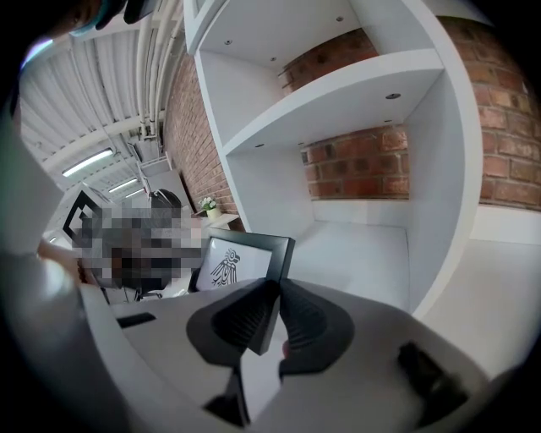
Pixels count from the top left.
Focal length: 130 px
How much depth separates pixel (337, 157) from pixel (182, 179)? approx. 154 cm
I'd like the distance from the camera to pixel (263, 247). approx. 13 cm
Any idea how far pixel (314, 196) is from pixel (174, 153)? approx. 241 cm
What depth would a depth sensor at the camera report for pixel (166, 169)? approx. 206 cm
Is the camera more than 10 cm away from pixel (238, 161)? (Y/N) Y
